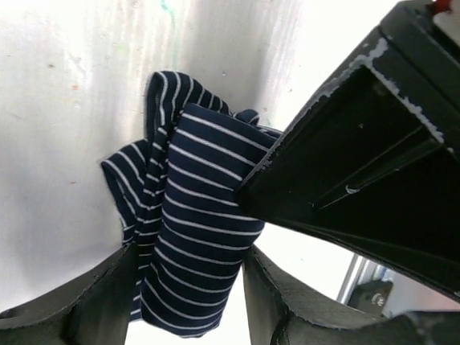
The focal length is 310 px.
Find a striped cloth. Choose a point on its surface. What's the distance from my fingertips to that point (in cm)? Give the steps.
Where the fingertips would meet: at (190, 247), depth: about 14.8 cm
Striped cloth: at (173, 180), depth: about 13.0 cm
Forward = object depth - fingertip depth = 13.0 - 14.8 = -1.8 cm
Right of the fingertips: about -0.6 cm
Down from the fingertips: about -3.1 cm
Distance = sqrt(forward^2 + right^2 + down^2) = sqrt((-1.8)^2 + (-0.6)^2 + (-3.1)^2) = 3.6 cm
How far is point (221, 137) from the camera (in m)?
0.125
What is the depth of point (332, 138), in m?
0.088
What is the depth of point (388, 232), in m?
0.089
